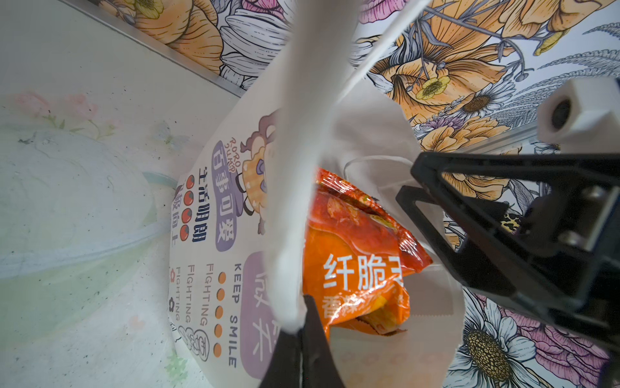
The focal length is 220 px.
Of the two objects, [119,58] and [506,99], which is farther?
[506,99]

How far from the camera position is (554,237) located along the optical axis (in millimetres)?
93

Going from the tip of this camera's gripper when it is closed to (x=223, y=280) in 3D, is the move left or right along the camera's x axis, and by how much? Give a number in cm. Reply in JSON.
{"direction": "left", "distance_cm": 5.4}

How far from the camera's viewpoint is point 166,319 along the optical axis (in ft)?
0.83

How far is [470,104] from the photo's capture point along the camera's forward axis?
0.52 meters

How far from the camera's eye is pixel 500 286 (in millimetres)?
131

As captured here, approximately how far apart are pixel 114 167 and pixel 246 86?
0.28 meters

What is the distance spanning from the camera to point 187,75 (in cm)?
36.1

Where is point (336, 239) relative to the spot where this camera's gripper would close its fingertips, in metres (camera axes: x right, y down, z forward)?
(0.019, -0.025, 0.021)

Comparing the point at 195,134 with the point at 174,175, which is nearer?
the point at 174,175

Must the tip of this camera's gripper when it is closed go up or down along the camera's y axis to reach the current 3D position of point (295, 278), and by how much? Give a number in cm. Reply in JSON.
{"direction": "up", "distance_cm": 1.7}

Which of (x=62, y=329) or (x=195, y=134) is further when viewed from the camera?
(x=195, y=134)

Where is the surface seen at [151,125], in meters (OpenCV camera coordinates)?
(-0.210, -0.080, 0.303)

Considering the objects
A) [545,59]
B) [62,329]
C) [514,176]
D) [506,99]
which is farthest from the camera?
[506,99]

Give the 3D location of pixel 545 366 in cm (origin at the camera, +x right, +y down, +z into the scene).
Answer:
(55.9, 38.5, 50.1)

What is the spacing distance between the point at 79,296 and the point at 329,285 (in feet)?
0.86

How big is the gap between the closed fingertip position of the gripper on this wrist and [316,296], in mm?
12

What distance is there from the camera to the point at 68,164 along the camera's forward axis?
23.6 centimetres

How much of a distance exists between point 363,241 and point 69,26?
1.374 feet

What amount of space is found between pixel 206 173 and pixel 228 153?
0.131 feet

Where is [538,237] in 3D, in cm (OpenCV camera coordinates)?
(10.6, 2.1, 9.8)

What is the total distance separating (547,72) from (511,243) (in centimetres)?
58.7

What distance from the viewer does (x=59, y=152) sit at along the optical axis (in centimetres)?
23.4

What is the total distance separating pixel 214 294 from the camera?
158mm

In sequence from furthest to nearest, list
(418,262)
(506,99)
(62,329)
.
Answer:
(506,99), (62,329), (418,262)

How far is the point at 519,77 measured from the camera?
0.45 meters

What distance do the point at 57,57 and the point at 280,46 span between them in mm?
292
